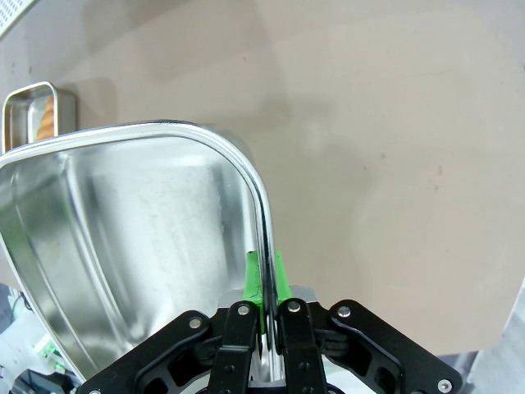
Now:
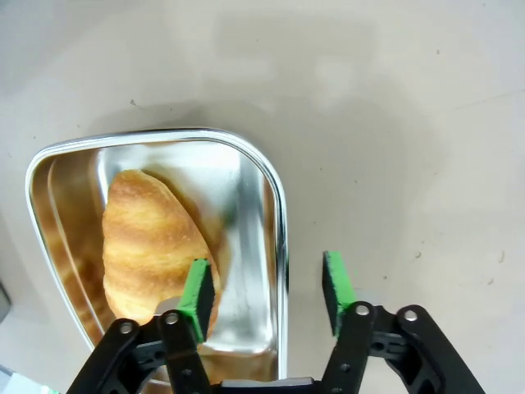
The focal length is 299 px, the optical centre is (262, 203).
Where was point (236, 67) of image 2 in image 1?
[297, 50]
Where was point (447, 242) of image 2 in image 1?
[399, 149]
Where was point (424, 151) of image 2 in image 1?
[381, 96]
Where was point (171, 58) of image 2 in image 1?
[268, 41]
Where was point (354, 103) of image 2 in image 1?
[348, 71]
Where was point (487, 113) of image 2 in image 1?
[415, 82]
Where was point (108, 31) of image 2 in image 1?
[237, 23]
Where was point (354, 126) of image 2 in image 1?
[347, 81]
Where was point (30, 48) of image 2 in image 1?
[183, 19]
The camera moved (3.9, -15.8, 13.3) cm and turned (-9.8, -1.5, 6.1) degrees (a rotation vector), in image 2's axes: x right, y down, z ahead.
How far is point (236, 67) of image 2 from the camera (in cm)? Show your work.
In image 1: (297, 50)
Lens distortion: too large to triangulate
Depth ~ 13.7 cm
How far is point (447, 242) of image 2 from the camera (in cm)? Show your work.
In image 1: (399, 149)
Lens distortion: too large to triangulate
Depth ~ 16.6 cm
